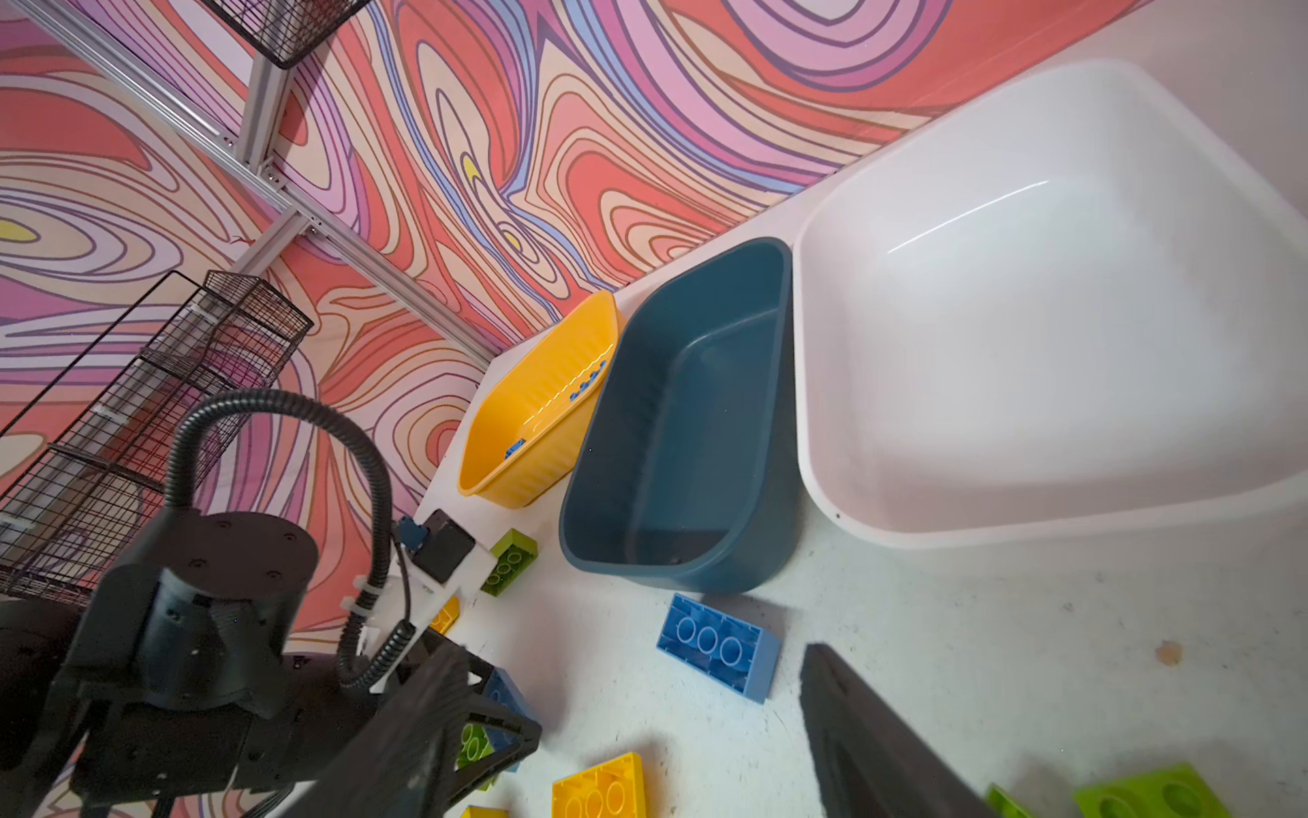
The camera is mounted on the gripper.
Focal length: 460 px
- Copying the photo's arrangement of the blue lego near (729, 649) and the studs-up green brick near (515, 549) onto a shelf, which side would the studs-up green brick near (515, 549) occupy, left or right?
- left
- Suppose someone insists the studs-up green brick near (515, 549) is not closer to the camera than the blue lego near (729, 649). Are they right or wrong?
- right
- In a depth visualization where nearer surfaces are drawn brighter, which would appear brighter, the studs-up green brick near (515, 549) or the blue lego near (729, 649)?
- the blue lego
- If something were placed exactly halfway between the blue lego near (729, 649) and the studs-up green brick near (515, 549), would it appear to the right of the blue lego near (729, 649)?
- no
